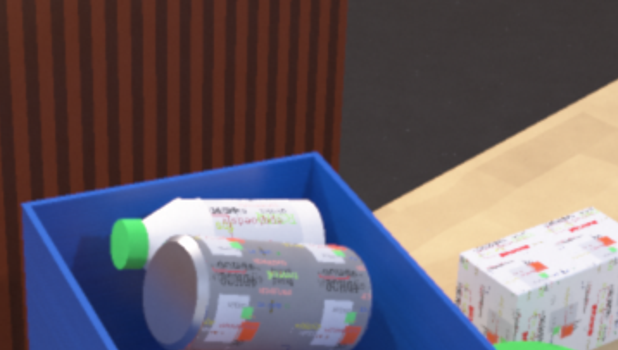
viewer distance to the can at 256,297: 97.6 cm.
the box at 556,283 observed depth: 121.0 cm.
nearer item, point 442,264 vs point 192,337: Point 192,337.
